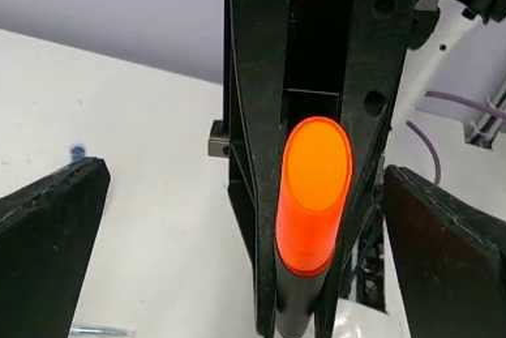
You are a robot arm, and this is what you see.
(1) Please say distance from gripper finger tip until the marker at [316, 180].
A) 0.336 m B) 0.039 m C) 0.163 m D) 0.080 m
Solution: B
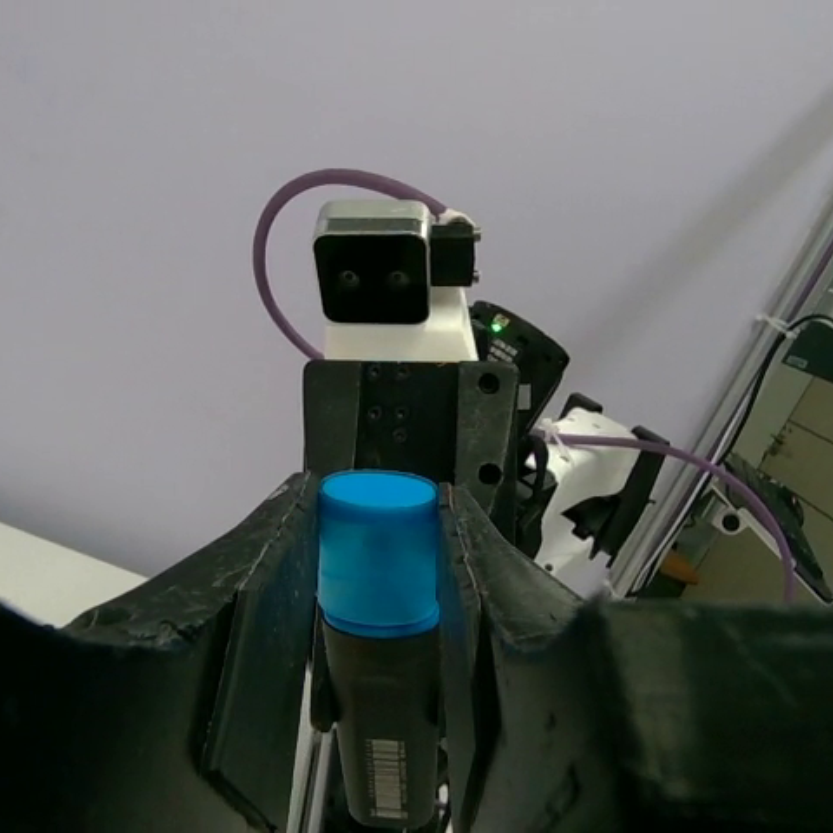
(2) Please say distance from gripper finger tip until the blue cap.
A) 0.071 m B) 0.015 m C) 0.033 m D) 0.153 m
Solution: B
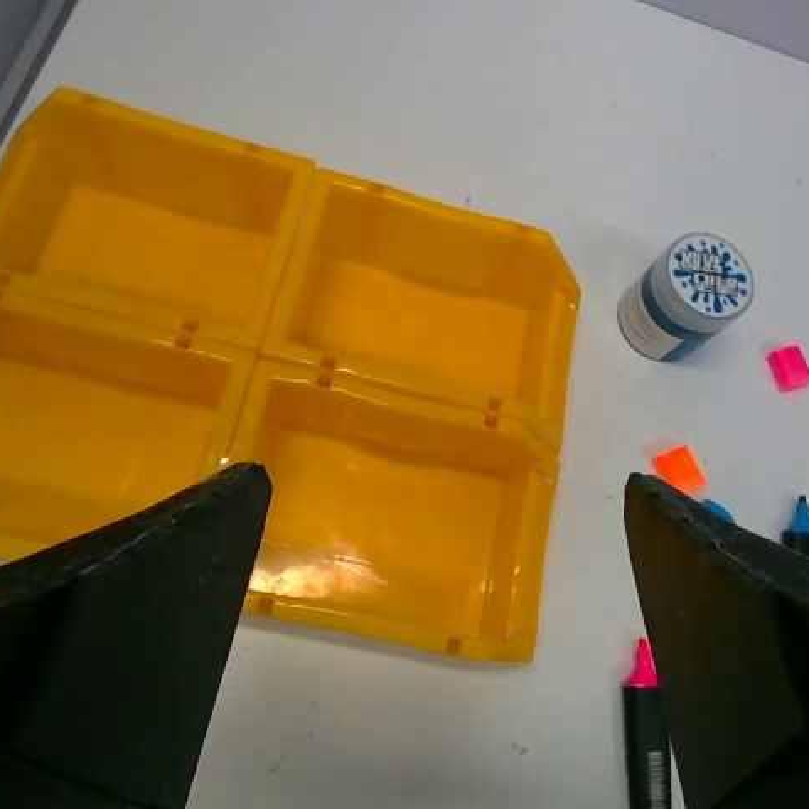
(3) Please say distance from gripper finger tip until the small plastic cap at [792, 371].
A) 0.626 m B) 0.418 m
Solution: B
